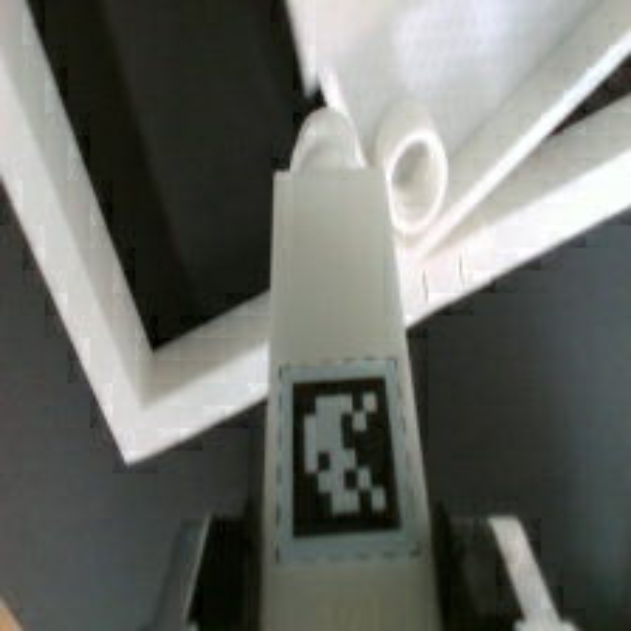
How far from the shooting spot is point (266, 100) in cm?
23.5

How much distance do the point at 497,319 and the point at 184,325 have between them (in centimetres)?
20.2

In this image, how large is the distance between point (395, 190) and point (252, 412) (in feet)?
0.423

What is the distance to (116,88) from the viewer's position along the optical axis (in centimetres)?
22.6

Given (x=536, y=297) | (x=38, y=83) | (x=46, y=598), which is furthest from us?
(x=46, y=598)

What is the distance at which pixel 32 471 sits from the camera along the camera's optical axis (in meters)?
0.301

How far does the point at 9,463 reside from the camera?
0.297 metres

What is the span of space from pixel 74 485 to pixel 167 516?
0.063 meters

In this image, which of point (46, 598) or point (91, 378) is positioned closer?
point (91, 378)

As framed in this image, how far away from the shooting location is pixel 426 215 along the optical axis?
238mm

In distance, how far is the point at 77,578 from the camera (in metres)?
0.339

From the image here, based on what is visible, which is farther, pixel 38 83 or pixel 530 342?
pixel 530 342

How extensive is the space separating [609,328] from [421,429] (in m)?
0.134

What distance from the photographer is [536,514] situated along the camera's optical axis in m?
0.364

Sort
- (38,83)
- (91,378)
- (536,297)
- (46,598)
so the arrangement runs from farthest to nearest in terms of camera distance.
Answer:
1. (46,598)
2. (536,297)
3. (91,378)
4. (38,83)

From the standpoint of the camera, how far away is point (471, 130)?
0.819 ft

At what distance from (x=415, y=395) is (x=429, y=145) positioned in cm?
11.4

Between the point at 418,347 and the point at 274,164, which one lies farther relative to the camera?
the point at 418,347

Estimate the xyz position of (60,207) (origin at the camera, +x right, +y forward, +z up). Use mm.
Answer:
(-128, 221, 29)

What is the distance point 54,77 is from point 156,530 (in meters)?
0.191

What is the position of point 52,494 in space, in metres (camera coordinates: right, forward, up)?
(-0.185, 0.309, -0.072)

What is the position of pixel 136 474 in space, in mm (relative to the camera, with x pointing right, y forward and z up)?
(-128, 311, -64)

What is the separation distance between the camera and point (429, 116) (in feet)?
0.781
